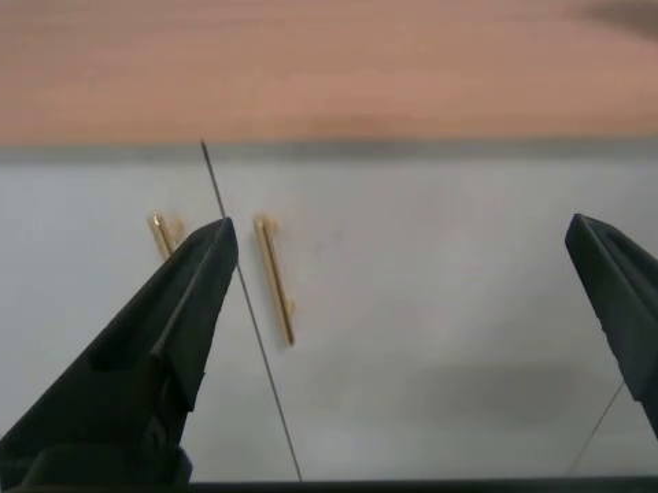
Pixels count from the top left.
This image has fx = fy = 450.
Can you tell how far point (425, 96) is from the camera?
[A] 65 millimeters [B] 30 millimeters [C] 138 millimeters [D] 296 millimeters
-> D
depth of point (614, 126)
[A] 615 millimeters [B] 274 millimeters [C] 183 millimeters [D] 411 millimeters
-> B
What's the difference between how far point (474, 459) is and how far point (416, 122) is from the camera?
[A] 364 millimeters [B] 831 millimeters [C] 550 millimeters
-> A
Looking at this photo, what's the depth of point (181, 108)?
[A] 97 millimeters [B] 306 millimeters [C] 542 millimeters [D] 172 millimeters
-> B
how far is point (181, 108) from point (474, 459) in real life
[A] 304 millimeters [B] 626 millimeters [C] 71 millimeters [D] 147 millimeters
-> B
What distance separates point (299, 170) from point (366, 201)?
[A] 96 millimeters [B] 33 millimeters [C] 56 millimeters
-> C
Kindly provide the distance between point (614, 126) and point (416, 122).
[A] 68 millimeters [B] 131 millimeters
-> B
Tell me how far into the scene point (299, 170) sits, measured from the camera.
[A] 483 millimeters [B] 329 millimeters
-> B
